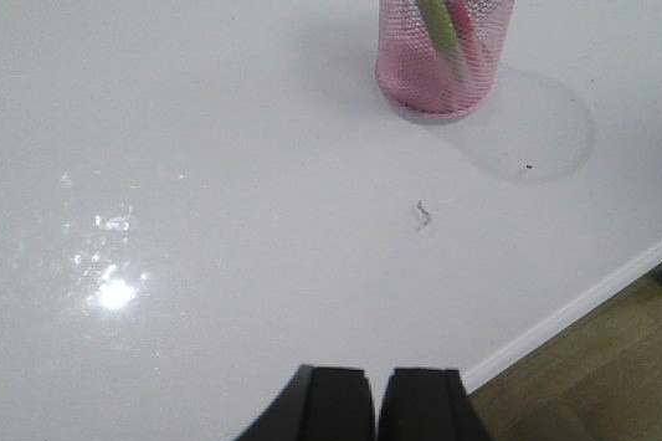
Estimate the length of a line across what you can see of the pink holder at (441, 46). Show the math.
Actual span ≈ 7.5 cm
Edges: (378, 59), (498, 59)
Span in pixels = 498 - 378 = 120 px
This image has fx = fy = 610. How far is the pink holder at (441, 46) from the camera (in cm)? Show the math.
Distance from the camera = focal length × actual span / span in pixels = 610 × 7.5 / 120 = 38.1 cm
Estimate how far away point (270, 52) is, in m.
0.423
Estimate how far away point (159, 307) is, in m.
0.338
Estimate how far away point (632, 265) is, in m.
0.355
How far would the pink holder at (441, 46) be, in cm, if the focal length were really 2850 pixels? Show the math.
Distance from the camera = focal length × actual span / span in pixels = 2850 × 7.5 / 120 = 178.1 cm
